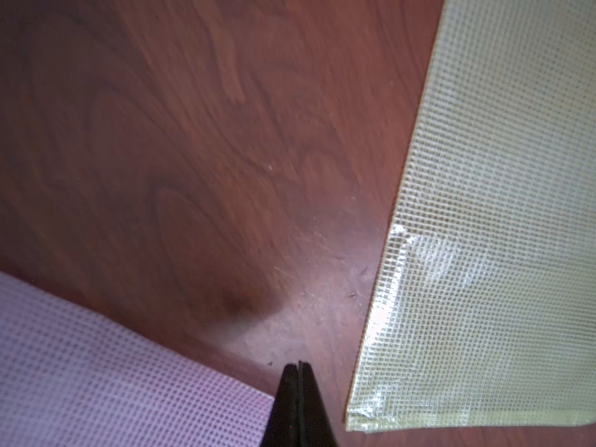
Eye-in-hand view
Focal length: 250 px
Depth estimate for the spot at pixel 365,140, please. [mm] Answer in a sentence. The distance between the lens and the spot at pixel 365,140 is 117 millimeters.
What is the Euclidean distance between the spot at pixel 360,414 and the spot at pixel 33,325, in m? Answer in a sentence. The distance separating the spot at pixel 360,414 and the spot at pixel 33,325 is roughly 0.160 meters.
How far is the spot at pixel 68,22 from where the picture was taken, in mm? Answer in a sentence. In camera coordinates, the spot at pixel 68,22 has a depth of 91 millimeters.
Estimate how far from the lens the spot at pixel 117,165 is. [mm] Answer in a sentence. The spot at pixel 117,165 has a depth from the camera of 101 millimeters.
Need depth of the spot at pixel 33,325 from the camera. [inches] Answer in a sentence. The z-distance from the camera to the spot at pixel 33,325 is 4.0 inches.
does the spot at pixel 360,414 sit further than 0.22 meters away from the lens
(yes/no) no
